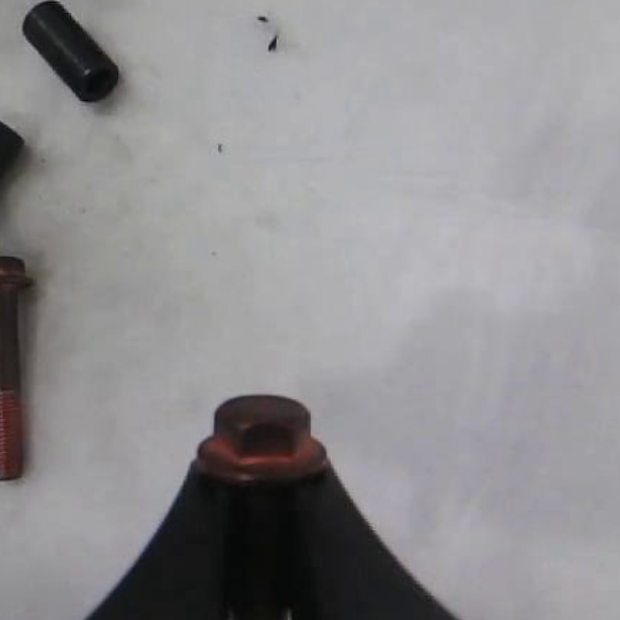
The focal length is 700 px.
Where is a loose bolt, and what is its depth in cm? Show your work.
Location: (6, 364)
Opposite edges: (2, 257), (2, 481)
Apparent span = 481 - 257 = 224 px
Physical span ~ 7.2 cm
Distance from the camera = focal length * physical span / apparent span = 700 * 7.2 / 224 = 22.5 cm
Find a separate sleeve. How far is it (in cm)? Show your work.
Location: (70, 50)
Opposite edges: (52, 67), (88, 35)
Apparent span = sqrt((88 - 52)**2 + (67 - 35)**2) = 48 px
Physical span ~ 1.7 cm
Distance from the camera = focal length * physical span / apparent span = 700 * 1.7 / 48 = 24.8 cm
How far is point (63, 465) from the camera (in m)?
0.227
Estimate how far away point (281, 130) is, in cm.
23.8
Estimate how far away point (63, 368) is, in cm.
23.2
